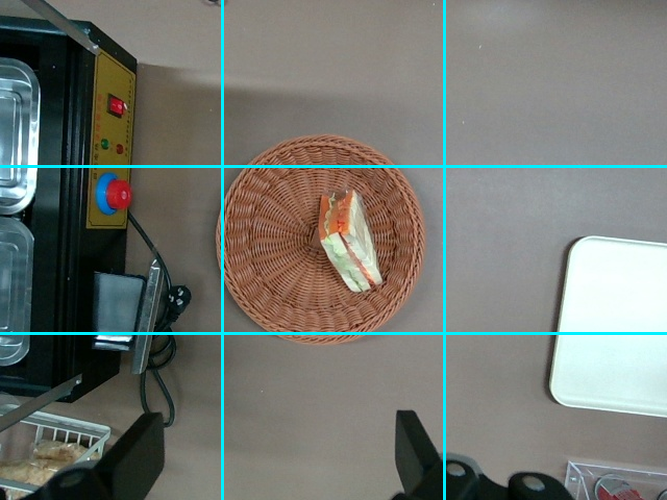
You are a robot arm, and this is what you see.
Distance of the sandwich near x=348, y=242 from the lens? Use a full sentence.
The range from the camera to the sandwich near x=348, y=242 is 495 mm.
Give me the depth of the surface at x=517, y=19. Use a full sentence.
The camera is separated from the surface at x=517, y=19 by 592 mm.
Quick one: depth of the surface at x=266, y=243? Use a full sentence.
The surface at x=266, y=243 lies at roughly 609 mm from the camera.
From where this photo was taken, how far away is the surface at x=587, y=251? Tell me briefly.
The depth of the surface at x=587, y=251 is 605 mm.
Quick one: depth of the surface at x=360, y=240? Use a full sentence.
The surface at x=360, y=240 has a depth from the camera of 512 mm.
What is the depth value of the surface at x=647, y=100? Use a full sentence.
The camera is separated from the surface at x=647, y=100 by 594 mm.
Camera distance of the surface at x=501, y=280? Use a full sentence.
The distance from the camera to the surface at x=501, y=280 is 615 mm.
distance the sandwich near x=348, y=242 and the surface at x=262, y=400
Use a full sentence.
The segment joining the sandwich near x=348, y=242 and the surface at x=262, y=400 has a length of 310 mm.
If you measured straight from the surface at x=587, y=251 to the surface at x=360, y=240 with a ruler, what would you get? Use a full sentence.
The straight-line distance between the surface at x=587, y=251 and the surface at x=360, y=240 is 361 mm.
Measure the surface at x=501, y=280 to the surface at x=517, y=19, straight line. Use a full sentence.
The surface at x=501, y=280 and the surface at x=517, y=19 are 388 mm apart.
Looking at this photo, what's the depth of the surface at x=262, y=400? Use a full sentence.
The distance from the camera to the surface at x=262, y=400 is 634 mm.
